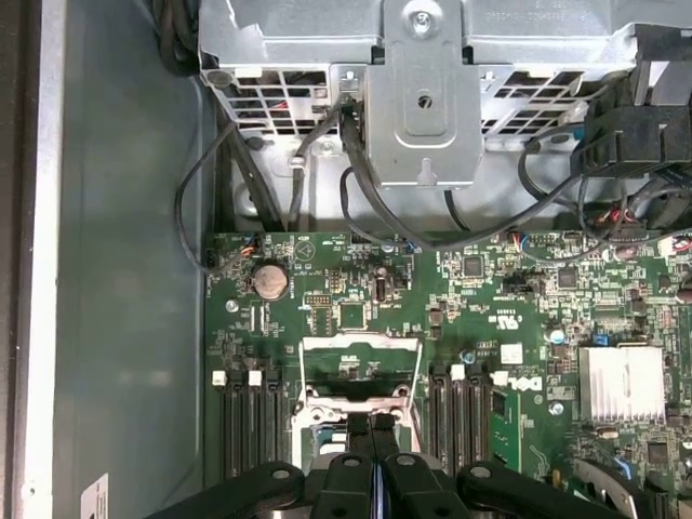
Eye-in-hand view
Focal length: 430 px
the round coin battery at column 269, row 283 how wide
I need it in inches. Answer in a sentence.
In reality, the round coin battery at column 269, row 283 is 0.8 in wide.
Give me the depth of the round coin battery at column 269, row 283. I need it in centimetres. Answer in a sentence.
Along the camera's viewing axis, the round coin battery at column 269, row 283 is 25.4 cm out.
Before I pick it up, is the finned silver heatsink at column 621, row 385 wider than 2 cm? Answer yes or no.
Yes.
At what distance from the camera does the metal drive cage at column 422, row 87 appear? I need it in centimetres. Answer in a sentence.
Looking through the camera, the metal drive cage at column 422, row 87 is about 18.3 cm away.
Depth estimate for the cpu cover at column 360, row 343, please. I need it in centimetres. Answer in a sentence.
The z-distance from the camera to the cpu cover at column 360, row 343 is 25.8 cm.
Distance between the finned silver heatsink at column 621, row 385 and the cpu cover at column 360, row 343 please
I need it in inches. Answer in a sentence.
Going straight from the finned silver heatsink at column 621, row 385 to the cpu cover at column 360, row 343 covers 6.0 in.
